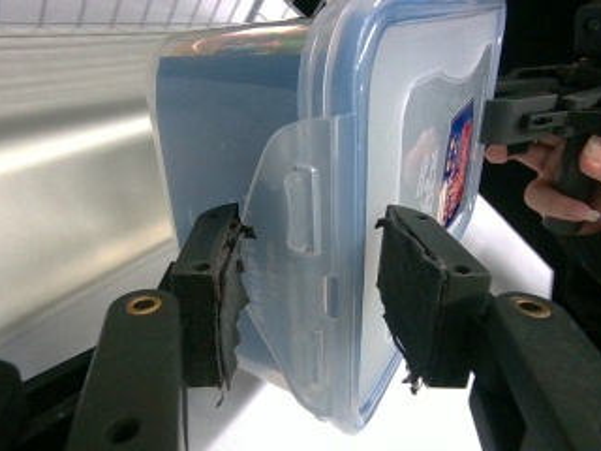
Judging by eye, pixel (x=588, y=155) is 24.9 cm from the camera.
As the crow flies, pixel (x=588, y=155) to pixel (x=515, y=275) is 21.3 cm.
In this image, the depth of pixel (x=588, y=32) is roughly 27.1 cm.
Pixel (x=485, y=217) is at a depth of 48.6 cm.
In terms of distance to the camera, between pixel (x=536, y=111) and pixel (x=515, y=275) the larger belongs to pixel (x=515, y=275).
